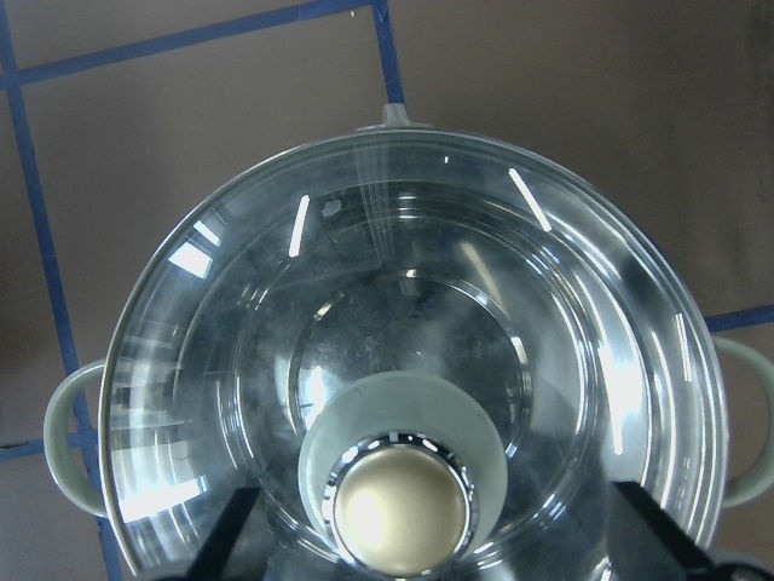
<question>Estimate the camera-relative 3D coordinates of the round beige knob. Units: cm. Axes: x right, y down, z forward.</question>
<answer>(0.2, 6.2, 15.5)</answer>
